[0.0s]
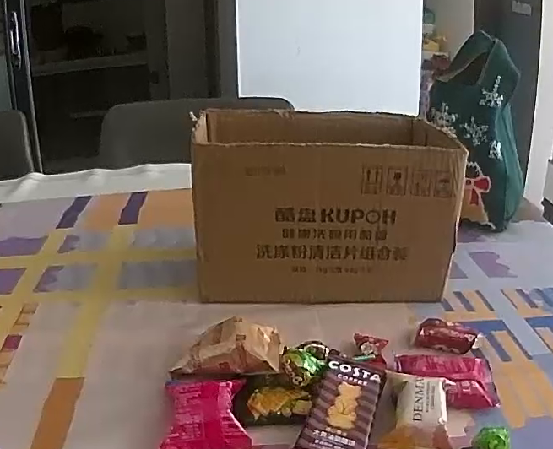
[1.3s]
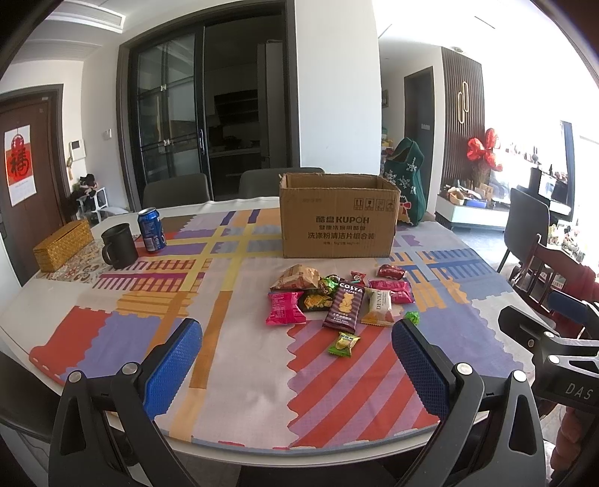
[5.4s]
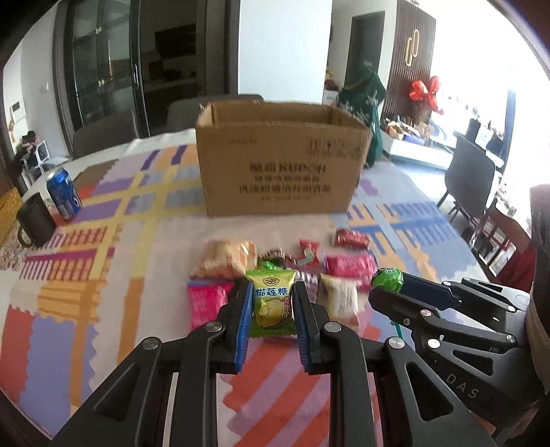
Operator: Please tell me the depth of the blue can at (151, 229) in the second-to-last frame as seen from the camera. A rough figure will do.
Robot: 50cm, roughly.
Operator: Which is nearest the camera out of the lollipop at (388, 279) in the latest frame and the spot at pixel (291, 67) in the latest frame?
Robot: Pretty sure it's the lollipop at (388, 279) in the latest frame.
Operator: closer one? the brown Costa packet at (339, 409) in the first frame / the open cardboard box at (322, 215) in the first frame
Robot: Closer: the brown Costa packet
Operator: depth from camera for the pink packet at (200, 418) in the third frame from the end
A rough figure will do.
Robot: It's roughly 30cm from the lens.
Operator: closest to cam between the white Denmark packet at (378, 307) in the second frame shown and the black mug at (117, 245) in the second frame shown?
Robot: The white Denmark packet sits closer.
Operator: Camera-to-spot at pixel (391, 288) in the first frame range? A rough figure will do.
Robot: About 47cm.
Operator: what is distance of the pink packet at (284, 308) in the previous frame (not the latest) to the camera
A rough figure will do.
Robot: Looks like 32cm.
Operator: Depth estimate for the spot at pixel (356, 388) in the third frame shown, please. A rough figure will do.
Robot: Depth: 5cm.
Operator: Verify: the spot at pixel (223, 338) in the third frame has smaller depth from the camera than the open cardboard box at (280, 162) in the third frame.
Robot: Yes.
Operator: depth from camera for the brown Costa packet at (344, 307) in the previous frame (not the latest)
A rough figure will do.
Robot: It's 32cm away.
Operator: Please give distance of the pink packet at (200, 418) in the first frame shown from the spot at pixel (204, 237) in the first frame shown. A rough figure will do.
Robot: They're about 18cm apart.
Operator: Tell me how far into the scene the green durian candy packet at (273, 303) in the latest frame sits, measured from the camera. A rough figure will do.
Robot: Somewhere near 11cm.
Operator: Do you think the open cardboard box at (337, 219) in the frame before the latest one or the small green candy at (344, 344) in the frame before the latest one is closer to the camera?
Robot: The closer one is the small green candy.
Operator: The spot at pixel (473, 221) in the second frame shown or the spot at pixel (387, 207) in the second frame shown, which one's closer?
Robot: Looks like the spot at pixel (387, 207) in the second frame shown.
